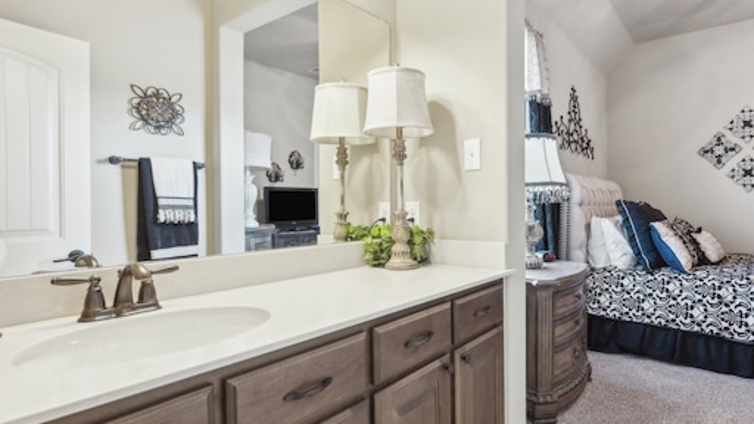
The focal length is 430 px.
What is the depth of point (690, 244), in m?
3.308
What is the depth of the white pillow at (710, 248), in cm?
348.1
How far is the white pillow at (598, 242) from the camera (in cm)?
336.9
